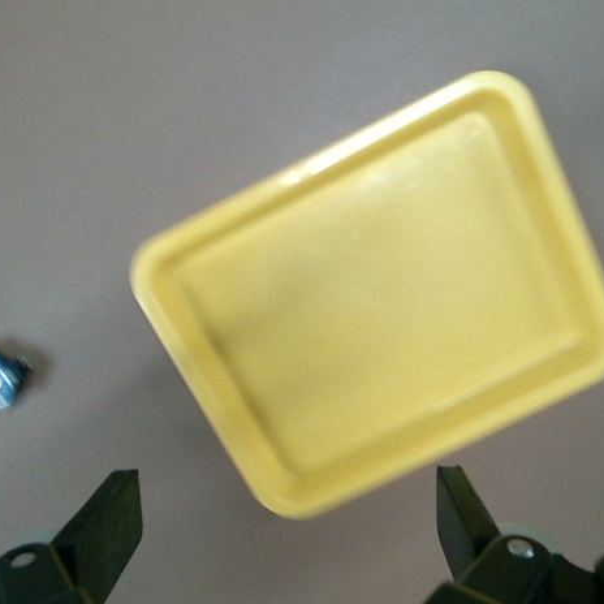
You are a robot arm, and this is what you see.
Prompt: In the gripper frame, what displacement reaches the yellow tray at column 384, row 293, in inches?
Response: right: 2.6 / up: 1.2 / forward: 10.3

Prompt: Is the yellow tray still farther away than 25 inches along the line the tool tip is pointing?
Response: Nope.

